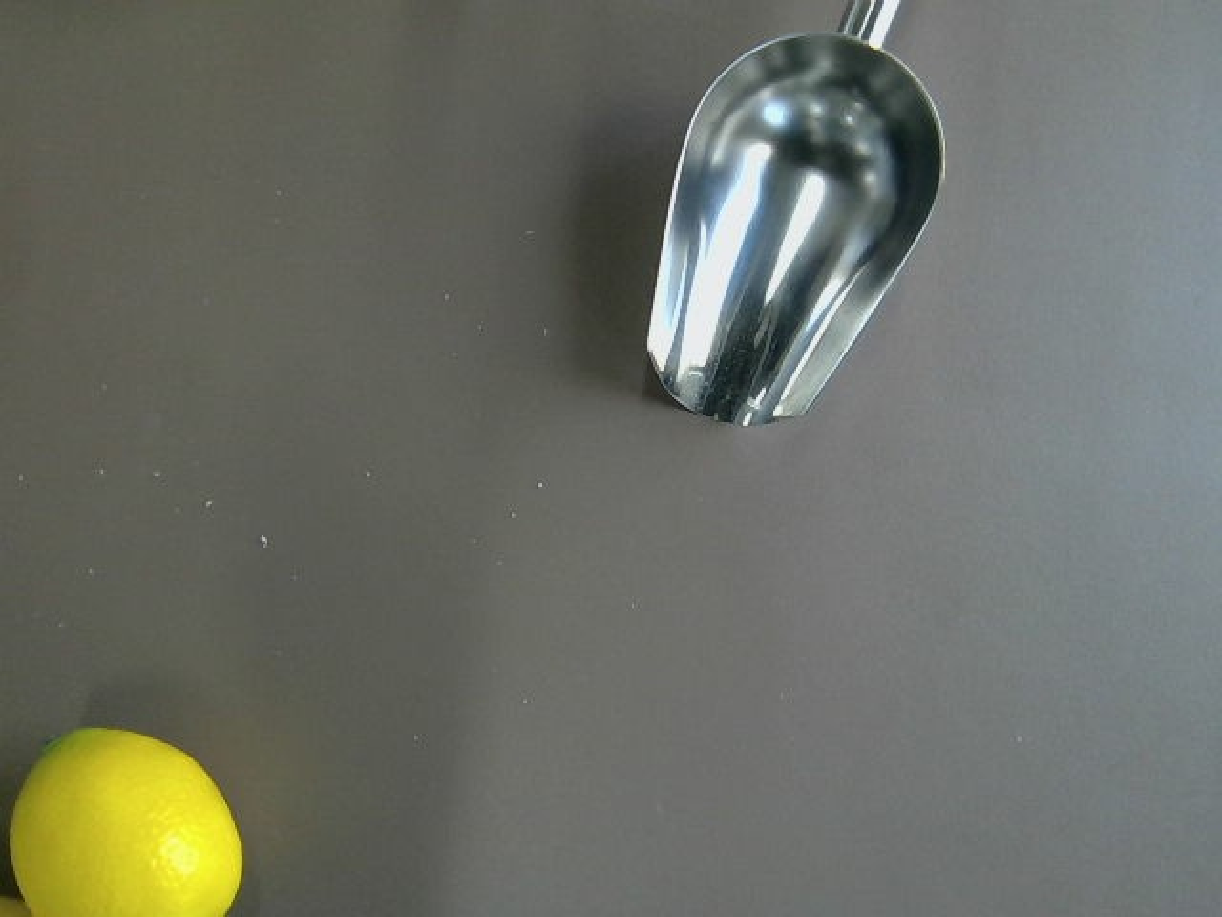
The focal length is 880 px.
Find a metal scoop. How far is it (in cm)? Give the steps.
Pixel: (808, 180)
Opposite edges: (676, 174), (916, 238)
Size in pixels = √((916 - 676)² + (238 - 174)²) = 248 px
Real size ≈ 9.5 cm
Depth = focal length × real size / size in pixels = 880 × 9.5 / 248 = 33.7 cm
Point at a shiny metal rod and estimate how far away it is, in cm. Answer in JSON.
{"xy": [867, 29], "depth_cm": 33.2}
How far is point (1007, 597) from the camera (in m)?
0.360
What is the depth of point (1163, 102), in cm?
37.6
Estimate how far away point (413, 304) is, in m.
0.365
